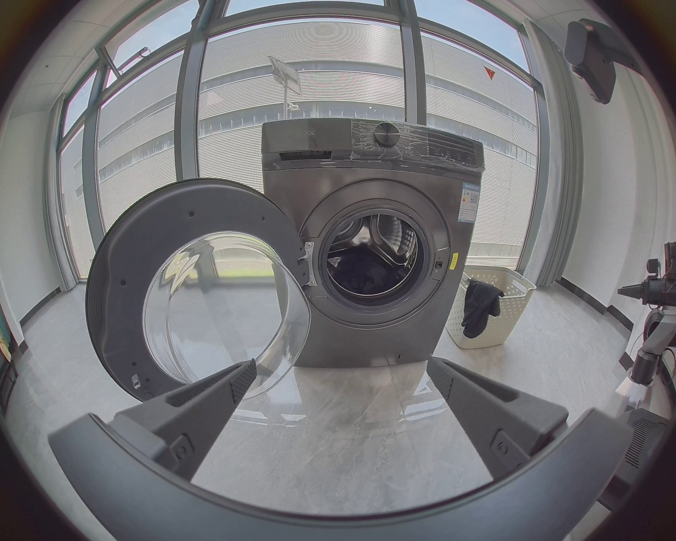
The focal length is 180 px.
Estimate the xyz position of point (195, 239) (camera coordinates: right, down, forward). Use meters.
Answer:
(-0.203, -0.043, 0.220)

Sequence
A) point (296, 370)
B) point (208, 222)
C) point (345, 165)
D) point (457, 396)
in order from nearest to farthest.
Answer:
point (457, 396)
point (208, 222)
point (345, 165)
point (296, 370)

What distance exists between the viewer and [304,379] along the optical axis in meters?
0.644

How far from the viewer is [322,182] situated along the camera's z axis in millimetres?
405

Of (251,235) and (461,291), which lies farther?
(461,291)

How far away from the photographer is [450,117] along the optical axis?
908 mm

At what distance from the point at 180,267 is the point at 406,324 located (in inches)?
24.70

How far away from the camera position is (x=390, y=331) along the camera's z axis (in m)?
0.603

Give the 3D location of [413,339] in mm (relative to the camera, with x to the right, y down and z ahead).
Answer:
(283, 261, 627)

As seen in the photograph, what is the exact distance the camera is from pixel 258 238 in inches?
12.55

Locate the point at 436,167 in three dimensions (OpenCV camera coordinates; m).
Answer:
(0.244, -0.252, 0.384)

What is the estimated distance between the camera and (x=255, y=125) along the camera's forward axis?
0.916 m

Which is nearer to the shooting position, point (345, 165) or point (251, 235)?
point (251, 235)

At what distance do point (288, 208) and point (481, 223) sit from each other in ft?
5.166

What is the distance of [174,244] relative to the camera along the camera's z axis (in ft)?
0.637

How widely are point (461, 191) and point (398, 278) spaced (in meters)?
0.347

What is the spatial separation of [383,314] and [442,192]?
0.401 metres

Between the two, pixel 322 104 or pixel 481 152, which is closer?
pixel 481 152

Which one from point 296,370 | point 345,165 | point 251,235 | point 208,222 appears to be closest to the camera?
point 208,222

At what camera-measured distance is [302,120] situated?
13.51 inches

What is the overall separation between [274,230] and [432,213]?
0.398 m

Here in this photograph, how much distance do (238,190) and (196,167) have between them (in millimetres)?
1207

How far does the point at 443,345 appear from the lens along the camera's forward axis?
0.777 meters
